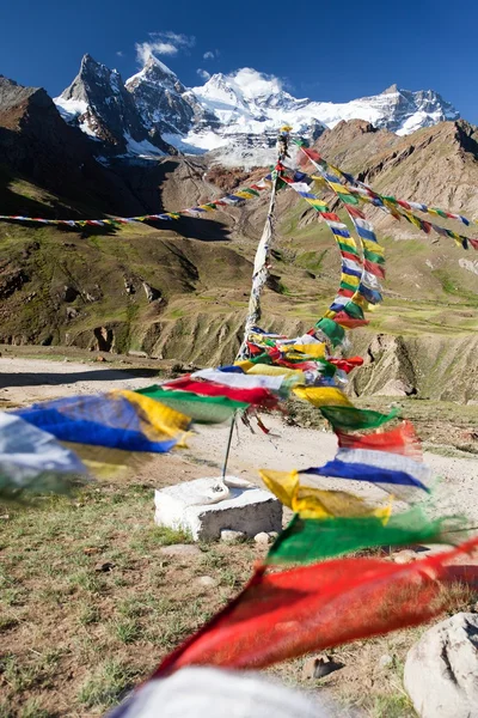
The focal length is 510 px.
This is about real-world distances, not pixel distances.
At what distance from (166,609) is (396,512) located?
3213 millimetres

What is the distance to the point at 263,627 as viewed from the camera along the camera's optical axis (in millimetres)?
2559

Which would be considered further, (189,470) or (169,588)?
(189,470)

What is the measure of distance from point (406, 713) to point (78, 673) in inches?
104

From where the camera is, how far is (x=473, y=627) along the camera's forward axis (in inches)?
155

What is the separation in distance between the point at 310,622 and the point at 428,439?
60.8ft

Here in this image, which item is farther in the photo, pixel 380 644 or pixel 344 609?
pixel 380 644

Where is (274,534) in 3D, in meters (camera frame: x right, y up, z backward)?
(0.53, -2.61, -7.54)

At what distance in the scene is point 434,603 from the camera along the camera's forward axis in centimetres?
392

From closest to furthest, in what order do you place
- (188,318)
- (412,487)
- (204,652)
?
(204,652)
(412,487)
(188,318)

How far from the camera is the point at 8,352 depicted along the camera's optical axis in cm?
3350

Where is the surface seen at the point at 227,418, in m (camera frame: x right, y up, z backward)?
(-0.08, -0.40, -3.39)

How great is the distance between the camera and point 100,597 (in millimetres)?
5547

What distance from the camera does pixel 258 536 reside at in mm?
7398

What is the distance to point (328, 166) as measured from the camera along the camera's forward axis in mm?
10602

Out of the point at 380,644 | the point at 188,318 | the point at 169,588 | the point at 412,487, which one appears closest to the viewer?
the point at 412,487

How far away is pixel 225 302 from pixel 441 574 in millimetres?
65336

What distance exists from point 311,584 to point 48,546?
5.36 m

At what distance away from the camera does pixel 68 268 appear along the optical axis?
73500 millimetres

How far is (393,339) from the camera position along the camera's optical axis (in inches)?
1777

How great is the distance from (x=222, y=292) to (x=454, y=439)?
59.9 m

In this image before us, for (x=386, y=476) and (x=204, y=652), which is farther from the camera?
(x=386, y=476)

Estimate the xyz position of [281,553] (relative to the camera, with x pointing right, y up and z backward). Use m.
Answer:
(0.23, -1.05, -2.72)
